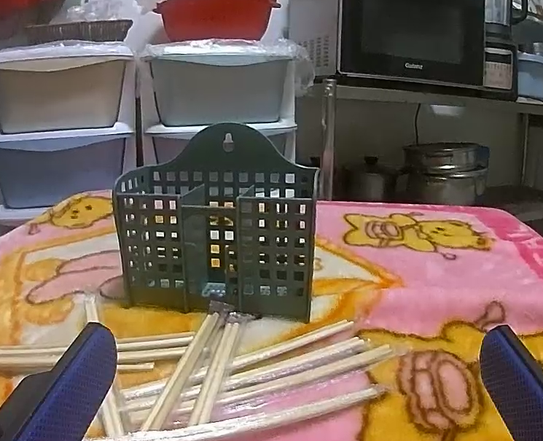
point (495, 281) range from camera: 440 millimeters.
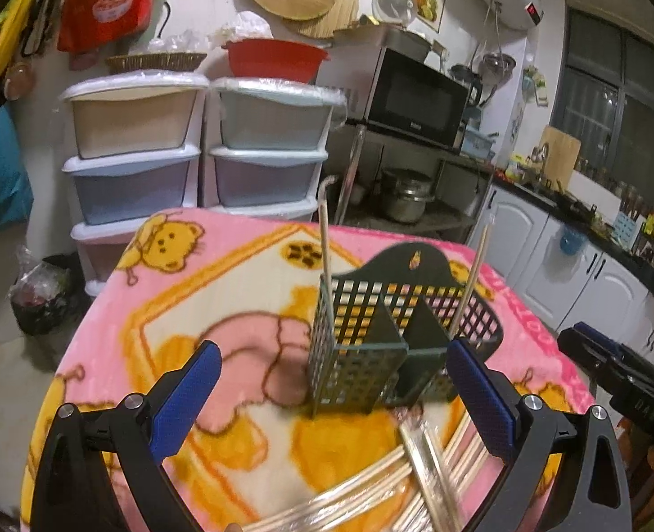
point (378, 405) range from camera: 257 millimeters.
